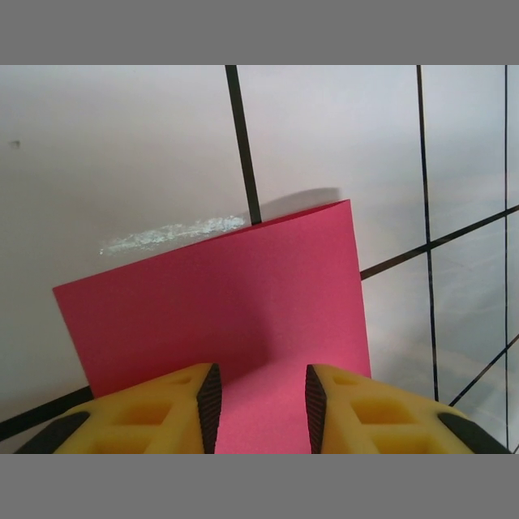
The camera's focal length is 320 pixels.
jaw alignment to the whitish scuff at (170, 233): 2.4 cm left, 4.1 cm up
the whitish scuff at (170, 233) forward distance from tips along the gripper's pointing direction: 1.0 cm
